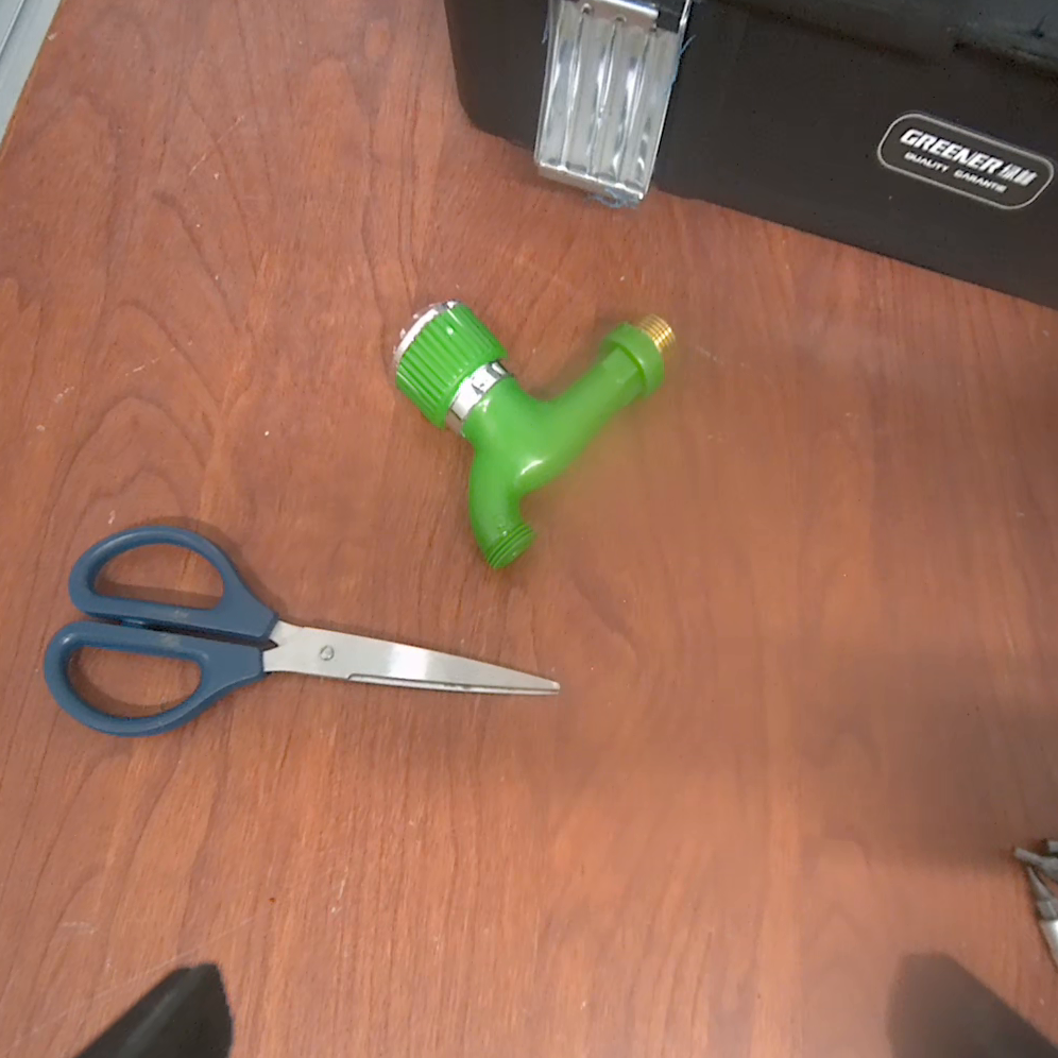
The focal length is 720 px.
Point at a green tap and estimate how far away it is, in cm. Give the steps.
Position in the image: (521, 421)
Edge pixels: (419, 315), (584, 449)
Size in pixels = √((584 - 419)² + (449 - 315)²) = 213 px
Actual size ≈ 7.1 cm
Distance = focal length · actual size / size in pixels = 720 · 7.1 / 213 = 24.0 cm
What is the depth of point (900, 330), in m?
0.302
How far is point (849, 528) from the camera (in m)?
0.275
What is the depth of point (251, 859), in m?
0.228
